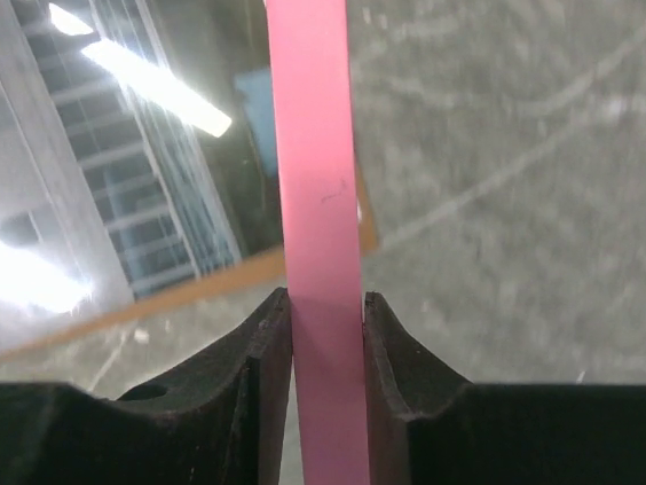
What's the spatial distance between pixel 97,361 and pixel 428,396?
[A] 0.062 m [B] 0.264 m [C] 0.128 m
[B] 0.264 m
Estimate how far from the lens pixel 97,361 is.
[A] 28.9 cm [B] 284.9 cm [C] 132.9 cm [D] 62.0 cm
[A] 28.9 cm
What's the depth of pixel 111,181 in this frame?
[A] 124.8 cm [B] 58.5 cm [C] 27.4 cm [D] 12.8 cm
[C] 27.4 cm
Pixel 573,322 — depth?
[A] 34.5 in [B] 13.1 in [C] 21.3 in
[B] 13.1 in
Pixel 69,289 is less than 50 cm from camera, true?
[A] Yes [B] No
[A] Yes
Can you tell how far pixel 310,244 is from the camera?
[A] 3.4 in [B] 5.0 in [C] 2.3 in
[B] 5.0 in
